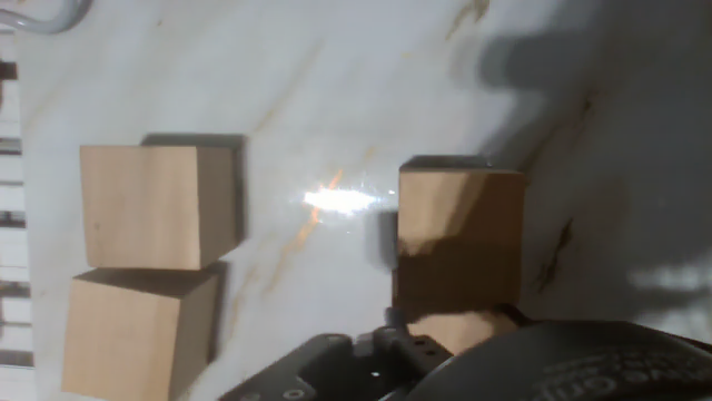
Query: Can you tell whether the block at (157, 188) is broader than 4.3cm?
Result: yes
